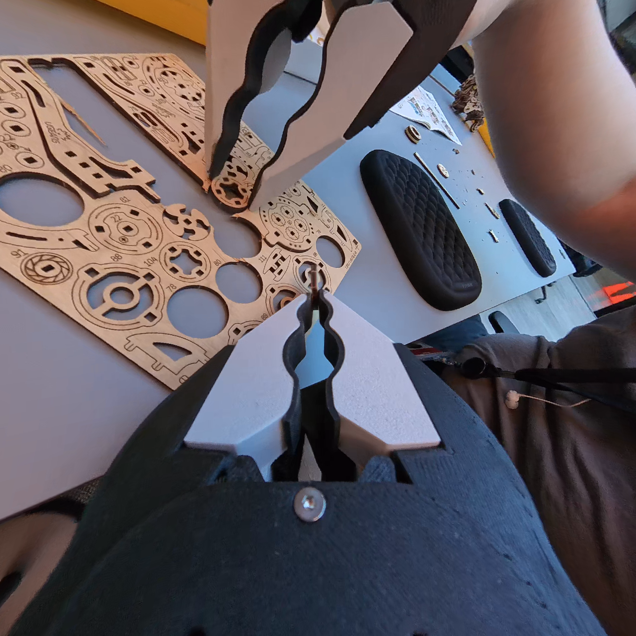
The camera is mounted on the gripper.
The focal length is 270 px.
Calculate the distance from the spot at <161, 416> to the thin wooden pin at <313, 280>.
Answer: around 9.7 cm
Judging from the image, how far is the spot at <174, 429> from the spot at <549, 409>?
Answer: around 36.1 cm
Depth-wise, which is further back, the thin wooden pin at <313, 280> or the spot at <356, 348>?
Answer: the thin wooden pin at <313, 280>
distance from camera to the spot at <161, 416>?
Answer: around 7.1 cm
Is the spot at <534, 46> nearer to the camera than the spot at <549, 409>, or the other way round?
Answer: the spot at <534, 46>
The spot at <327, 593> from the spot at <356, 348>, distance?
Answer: around 6.3 cm
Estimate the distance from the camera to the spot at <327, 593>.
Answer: around 4.0 cm
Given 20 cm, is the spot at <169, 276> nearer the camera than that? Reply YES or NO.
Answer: YES
